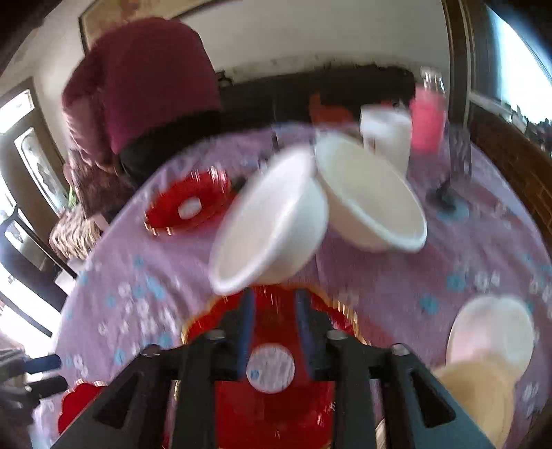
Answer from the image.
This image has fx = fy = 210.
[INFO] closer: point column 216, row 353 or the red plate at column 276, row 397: point column 216, row 353
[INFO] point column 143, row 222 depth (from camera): 36.7 cm
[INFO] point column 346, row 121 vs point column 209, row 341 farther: point column 346, row 121
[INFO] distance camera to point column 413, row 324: 16.8 cm
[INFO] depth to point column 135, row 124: 44.9 cm
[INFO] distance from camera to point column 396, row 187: 22.5 cm
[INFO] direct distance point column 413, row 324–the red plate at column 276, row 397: 15.2 cm
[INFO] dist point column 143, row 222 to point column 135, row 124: 33.4 cm
